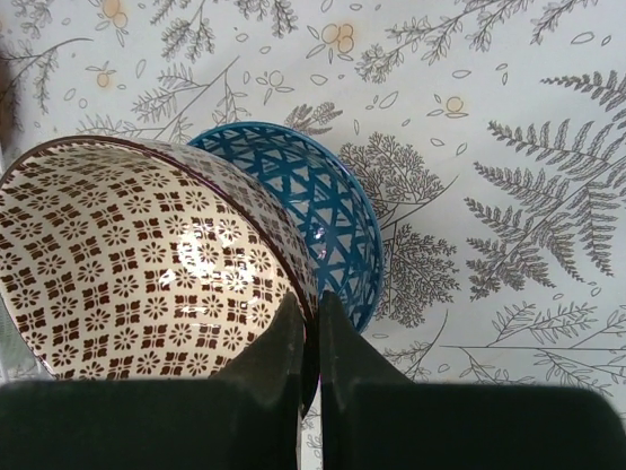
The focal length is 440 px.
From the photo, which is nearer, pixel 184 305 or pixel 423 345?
pixel 184 305

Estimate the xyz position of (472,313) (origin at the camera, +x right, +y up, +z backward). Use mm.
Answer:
(85, -42, -233)

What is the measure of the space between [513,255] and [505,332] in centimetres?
4.2

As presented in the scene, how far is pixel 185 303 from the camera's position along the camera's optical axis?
182mm

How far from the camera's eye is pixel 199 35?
0.25 meters

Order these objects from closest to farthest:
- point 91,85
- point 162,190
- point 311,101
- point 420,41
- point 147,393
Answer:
point 147,393, point 162,190, point 420,41, point 311,101, point 91,85

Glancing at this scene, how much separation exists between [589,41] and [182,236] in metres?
0.19

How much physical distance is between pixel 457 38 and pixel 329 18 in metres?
0.06

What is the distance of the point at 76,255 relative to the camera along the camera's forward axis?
0.17 meters

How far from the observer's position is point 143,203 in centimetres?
16.7

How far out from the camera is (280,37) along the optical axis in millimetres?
234

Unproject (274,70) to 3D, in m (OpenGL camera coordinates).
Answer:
(-0.020, 0.088, -0.239)

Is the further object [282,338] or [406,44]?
[406,44]

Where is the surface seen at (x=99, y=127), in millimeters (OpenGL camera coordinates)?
(-136, 69, -284)

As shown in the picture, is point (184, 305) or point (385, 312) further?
point (385, 312)

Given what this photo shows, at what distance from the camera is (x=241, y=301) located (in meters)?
0.18

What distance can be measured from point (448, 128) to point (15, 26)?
0.28m

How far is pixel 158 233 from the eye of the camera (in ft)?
0.58

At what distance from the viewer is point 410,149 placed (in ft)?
0.74

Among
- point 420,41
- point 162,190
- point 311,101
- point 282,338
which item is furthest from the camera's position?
point 311,101

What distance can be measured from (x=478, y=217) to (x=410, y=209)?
34 millimetres

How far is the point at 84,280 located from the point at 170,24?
16.0 centimetres

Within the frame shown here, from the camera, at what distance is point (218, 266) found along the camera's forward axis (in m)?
0.18
